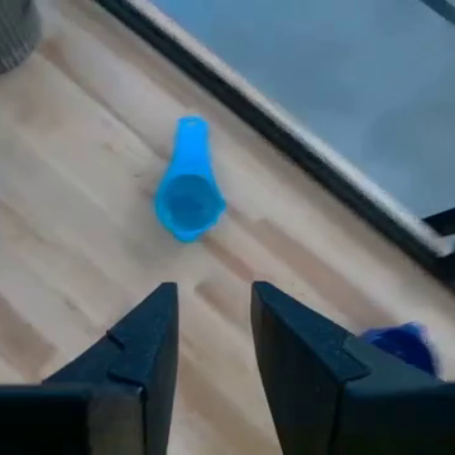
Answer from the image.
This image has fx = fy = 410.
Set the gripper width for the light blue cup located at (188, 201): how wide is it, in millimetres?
56 mm

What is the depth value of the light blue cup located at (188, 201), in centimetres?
42.9 cm

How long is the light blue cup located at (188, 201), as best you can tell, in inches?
4.2 in

